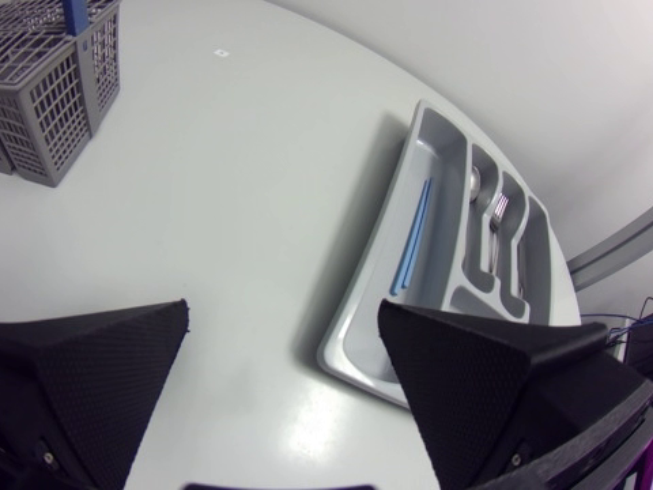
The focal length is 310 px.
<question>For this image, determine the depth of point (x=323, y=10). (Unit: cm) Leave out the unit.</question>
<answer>49.2</answer>
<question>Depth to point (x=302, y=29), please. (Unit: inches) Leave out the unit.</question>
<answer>18.3</answer>
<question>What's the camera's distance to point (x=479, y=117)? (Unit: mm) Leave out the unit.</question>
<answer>584</answer>
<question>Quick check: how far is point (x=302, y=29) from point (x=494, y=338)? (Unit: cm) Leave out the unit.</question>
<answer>58.6</answer>
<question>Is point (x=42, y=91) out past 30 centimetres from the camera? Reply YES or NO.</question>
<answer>NO</answer>
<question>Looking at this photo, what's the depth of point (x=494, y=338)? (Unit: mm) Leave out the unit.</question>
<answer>53</answer>
